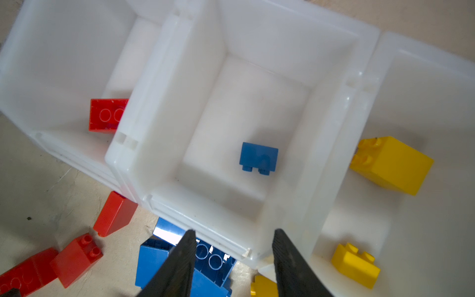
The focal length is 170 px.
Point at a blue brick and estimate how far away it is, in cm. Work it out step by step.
Pixel: (258, 156)
Edge pixels: (240, 155), (276, 162)
Size in the image = √((276 − 240)² + (162 − 155)²) = 37 px
Physical size ≈ 3.3 cm
Depth = focal length × physical size / size in the image = 170 × 3.3 / 37 = 15.2 cm
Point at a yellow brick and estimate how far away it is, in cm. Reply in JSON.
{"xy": [263, 287], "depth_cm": 16.0}
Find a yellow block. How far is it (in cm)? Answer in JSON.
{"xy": [355, 265], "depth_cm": 15.0}
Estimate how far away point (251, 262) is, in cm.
13.6
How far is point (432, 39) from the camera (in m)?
0.17
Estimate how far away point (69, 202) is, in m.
0.20
